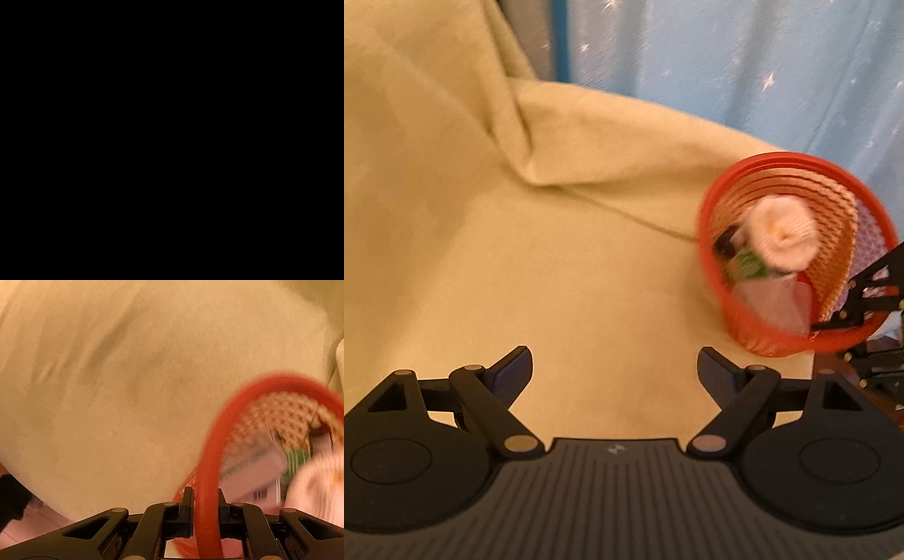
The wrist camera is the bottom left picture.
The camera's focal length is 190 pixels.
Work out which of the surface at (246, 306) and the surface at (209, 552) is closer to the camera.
surface at (209, 552)
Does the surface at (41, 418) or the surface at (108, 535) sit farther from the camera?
surface at (41, 418)
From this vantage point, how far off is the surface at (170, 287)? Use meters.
0.330
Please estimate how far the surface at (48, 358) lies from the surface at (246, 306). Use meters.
0.388
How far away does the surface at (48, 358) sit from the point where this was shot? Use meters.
0.316
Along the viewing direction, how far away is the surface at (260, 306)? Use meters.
0.326
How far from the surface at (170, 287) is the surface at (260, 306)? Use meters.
0.180
